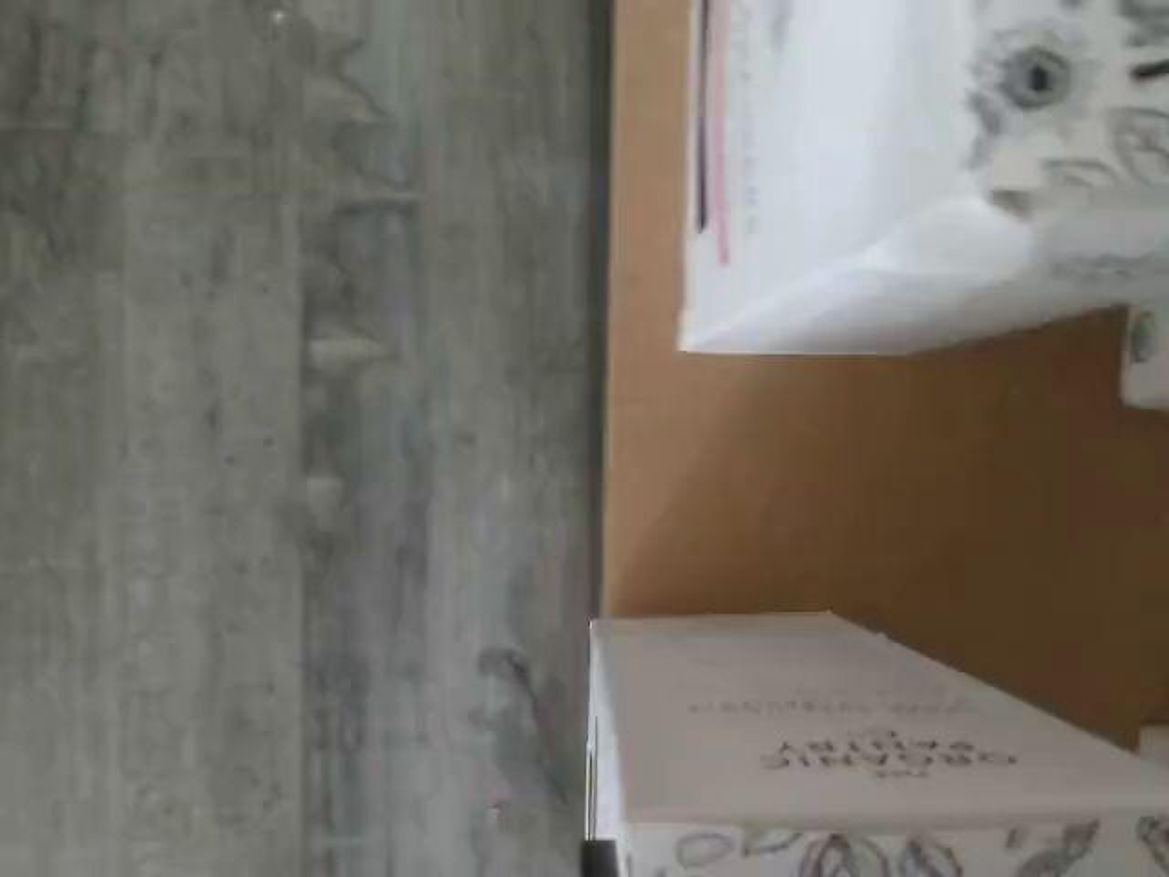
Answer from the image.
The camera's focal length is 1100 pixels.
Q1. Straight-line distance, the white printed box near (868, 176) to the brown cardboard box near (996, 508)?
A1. 17.8 cm

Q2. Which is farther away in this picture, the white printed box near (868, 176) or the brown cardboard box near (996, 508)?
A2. The brown cardboard box

